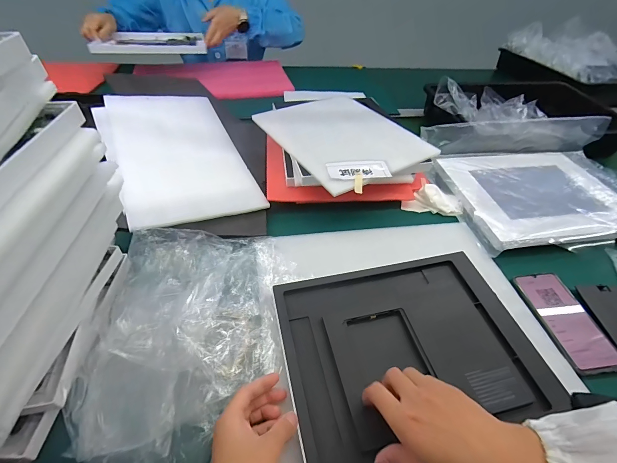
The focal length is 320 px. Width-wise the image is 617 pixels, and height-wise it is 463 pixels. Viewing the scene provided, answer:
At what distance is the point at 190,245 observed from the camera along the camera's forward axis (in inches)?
18.21

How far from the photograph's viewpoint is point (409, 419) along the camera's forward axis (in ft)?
0.861

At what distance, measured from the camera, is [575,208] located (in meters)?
0.563

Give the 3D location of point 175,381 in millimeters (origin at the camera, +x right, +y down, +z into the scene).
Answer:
(-152, 172, 360)

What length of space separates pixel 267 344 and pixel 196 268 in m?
0.151

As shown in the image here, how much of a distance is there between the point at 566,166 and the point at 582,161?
5.9 cm

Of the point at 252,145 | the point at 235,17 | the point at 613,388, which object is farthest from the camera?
the point at 235,17

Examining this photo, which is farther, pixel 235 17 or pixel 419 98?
pixel 419 98

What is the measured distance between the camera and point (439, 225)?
56.2 cm

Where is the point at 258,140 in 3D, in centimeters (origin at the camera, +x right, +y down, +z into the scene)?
(-11.1, -20.2, 70.4)

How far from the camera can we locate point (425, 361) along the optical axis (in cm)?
37.4

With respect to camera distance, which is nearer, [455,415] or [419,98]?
[455,415]

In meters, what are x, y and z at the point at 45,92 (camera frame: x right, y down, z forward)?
(-0.256, -0.135, 0.306)

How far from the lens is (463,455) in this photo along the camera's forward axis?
0.775 ft

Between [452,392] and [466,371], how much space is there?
0.104 meters

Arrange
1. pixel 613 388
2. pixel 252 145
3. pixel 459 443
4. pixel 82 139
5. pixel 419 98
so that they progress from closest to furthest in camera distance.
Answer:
pixel 459 443 < pixel 82 139 < pixel 613 388 < pixel 252 145 < pixel 419 98

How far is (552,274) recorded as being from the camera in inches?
18.88

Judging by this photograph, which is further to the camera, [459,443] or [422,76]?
[422,76]

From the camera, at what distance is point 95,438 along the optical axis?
0.318 metres

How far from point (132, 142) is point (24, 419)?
0.446 m

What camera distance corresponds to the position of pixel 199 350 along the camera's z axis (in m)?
0.359

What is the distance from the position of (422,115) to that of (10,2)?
1.240 m

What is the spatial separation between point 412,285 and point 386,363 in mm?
122
